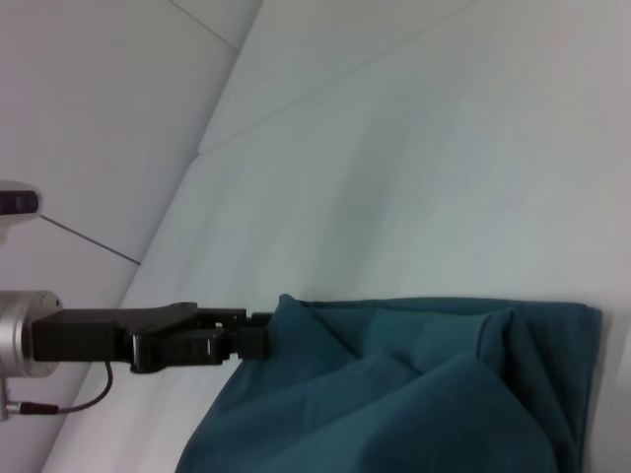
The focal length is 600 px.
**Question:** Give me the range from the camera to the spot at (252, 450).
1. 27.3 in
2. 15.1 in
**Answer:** 2

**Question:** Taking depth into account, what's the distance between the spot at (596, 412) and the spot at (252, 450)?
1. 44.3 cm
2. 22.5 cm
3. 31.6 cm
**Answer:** 2

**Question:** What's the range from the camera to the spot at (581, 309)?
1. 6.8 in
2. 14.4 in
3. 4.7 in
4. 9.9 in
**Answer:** 4

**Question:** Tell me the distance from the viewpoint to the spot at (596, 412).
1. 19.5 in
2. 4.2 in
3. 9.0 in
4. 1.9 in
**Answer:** 3

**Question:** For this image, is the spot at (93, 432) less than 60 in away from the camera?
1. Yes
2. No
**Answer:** 1

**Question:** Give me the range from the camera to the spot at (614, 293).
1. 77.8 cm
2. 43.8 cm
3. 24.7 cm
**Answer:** 3

